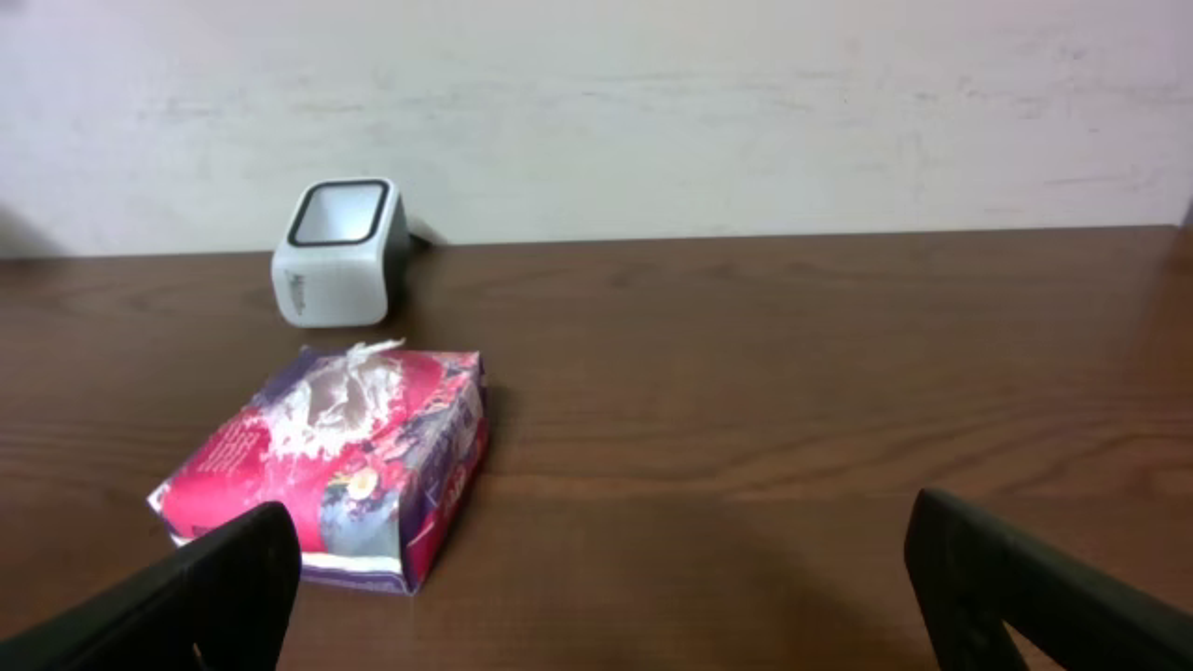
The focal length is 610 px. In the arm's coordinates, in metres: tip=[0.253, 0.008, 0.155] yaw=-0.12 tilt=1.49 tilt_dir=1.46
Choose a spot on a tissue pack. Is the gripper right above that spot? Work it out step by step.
Tissue pack: pixel (355, 440)
Where the gripper would land: below the picture
Offset right in the picture ≈ -0.116 m
Offset up in the picture ≈ 0.152 m
Picture right, in the arm's axes = (cos(yaw), sin(yaw)) = (cos(-0.12), sin(-0.12)) = (0.993, -0.120)
Picture up, in the arm's axes = (-sin(yaw), cos(yaw)) = (0.120, 0.993)
Move = offset right × picture right + offset up × picture up = -0.116 × (0.993, -0.120) + 0.152 × (0.120, 0.993) = (-0.097, 0.165) m
Target = tip + move = (0.253, 0.008) + (-0.097, 0.165) = (0.156, 0.173) m
Distance to move = √((-0.097)² + 0.165²) = 0.191 m
Lined up (within 0.02 m)? 0.191 ≥ 0.02, so no
